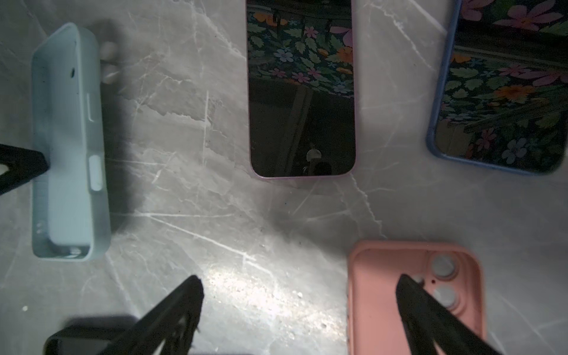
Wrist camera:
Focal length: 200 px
sensor-to-spot at (231, 61) distance: 14.5 cm
line length the spot at (150, 25) to the spot at (141, 216): 13.9 cm
spatial distance the spot at (231, 61) to the spot at (284, 277): 14.9 cm
depth to the spot at (141, 216): 15.0 cm
estimated 3D distance, the spot at (243, 147) to the spot at (62, 176): 14.4 cm
